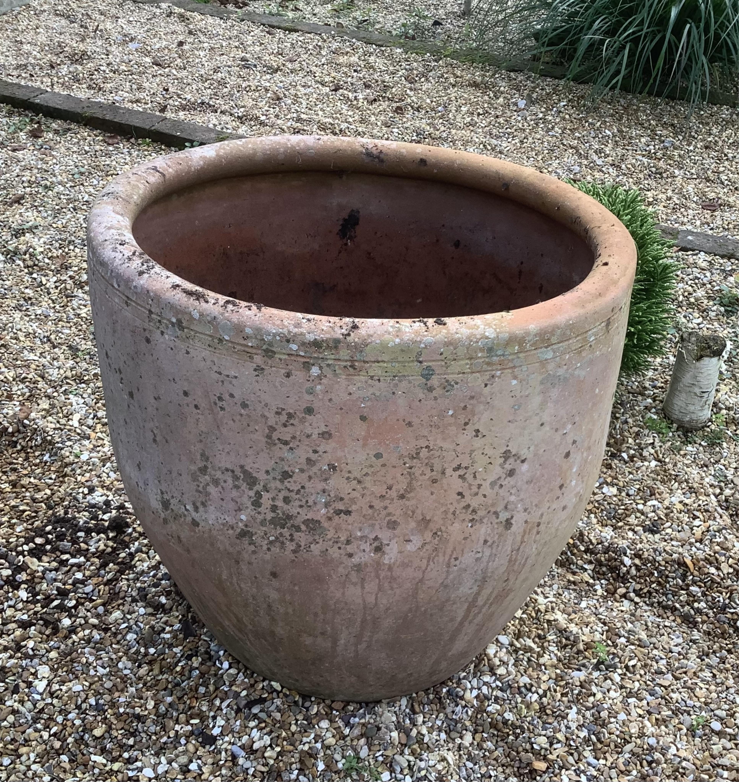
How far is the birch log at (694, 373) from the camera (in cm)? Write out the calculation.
Endpoints: (703, 333), (682, 427)
Physical size ≈ 33.5 cm
Size in the image = √((703 − 682)² + (427 − 333)²) = 96 px
Focal length ≈ 790 px
Distance from the camera = focal length × physical size / size in the image = 790 × 33.5 / 96 = 275.7 cm
